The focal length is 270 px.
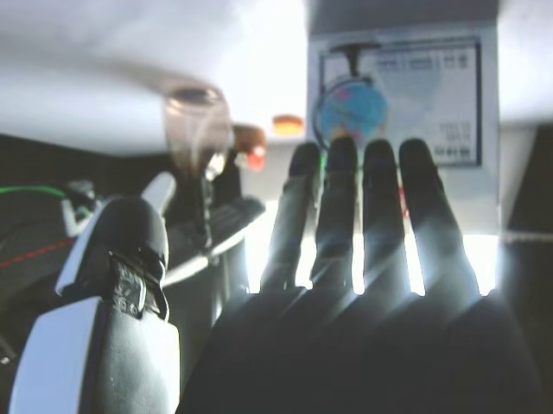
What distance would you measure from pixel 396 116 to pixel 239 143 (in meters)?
0.355

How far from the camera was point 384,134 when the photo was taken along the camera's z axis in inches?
8.68

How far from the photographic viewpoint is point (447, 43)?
21.1 centimetres

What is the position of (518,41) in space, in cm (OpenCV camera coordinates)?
(20.1, -15.1, 23.2)

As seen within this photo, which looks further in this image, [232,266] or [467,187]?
[232,266]

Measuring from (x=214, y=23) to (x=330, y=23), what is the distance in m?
0.092

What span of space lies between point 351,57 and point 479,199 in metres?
0.155

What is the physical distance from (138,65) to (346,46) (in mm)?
209

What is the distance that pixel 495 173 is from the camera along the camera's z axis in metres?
0.205

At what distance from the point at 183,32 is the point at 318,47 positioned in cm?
11.4

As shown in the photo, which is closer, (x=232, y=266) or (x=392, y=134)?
(x=392, y=134)

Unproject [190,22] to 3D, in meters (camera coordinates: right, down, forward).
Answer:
(-0.082, -0.148, 0.209)

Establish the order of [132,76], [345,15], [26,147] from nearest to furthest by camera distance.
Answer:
[345,15] < [132,76] < [26,147]

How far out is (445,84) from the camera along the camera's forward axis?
212 millimetres

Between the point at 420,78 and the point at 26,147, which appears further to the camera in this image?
the point at 26,147

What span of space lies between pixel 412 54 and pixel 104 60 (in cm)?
28.8

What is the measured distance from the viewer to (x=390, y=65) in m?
0.220

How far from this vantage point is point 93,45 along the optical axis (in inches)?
9.17

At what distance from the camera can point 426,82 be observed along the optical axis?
0.704 ft

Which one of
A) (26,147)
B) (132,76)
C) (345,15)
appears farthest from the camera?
(26,147)

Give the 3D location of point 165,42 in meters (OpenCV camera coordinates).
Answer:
(-0.114, -0.148, 0.234)

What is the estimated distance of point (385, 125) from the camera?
0.723 feet

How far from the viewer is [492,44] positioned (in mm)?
204
